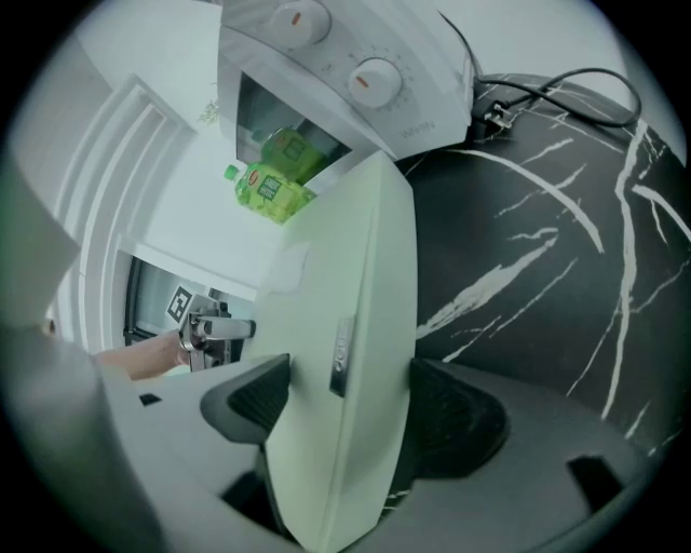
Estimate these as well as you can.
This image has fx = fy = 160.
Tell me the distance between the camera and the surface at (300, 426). Estimated at 7.2cm.
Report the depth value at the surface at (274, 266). Looks like 15.7cm.
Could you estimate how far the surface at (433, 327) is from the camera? I'd say 10.1cm.
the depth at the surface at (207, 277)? The depth is 105.8cm.
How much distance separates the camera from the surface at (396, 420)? The camera is 6.8cm from the surface at (396, 420).
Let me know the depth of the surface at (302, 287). Its depth is about 11.3cm.
